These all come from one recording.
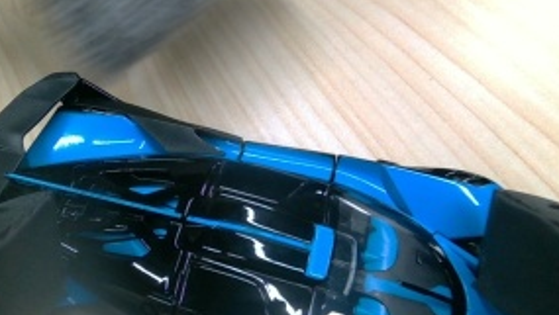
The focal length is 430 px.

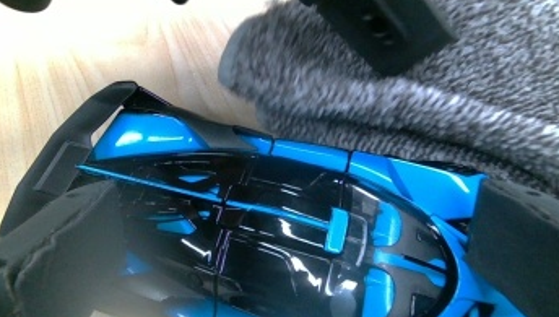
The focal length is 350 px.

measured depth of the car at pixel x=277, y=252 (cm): 8.5
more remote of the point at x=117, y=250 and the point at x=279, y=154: point at x=279, y=154
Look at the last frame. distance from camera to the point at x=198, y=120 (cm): 11.4
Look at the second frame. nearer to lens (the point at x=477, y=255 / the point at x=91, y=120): point at x=477, y=255
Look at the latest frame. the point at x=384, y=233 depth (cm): 9.4
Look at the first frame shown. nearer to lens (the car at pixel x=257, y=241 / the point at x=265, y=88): car at pixel x=257, y=241
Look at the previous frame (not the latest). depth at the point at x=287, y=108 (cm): 14.6
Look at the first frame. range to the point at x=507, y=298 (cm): 7.5
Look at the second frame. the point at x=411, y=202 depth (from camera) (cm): 10.0
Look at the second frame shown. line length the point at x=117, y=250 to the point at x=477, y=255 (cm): 8.1
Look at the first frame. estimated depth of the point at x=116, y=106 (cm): 10.7
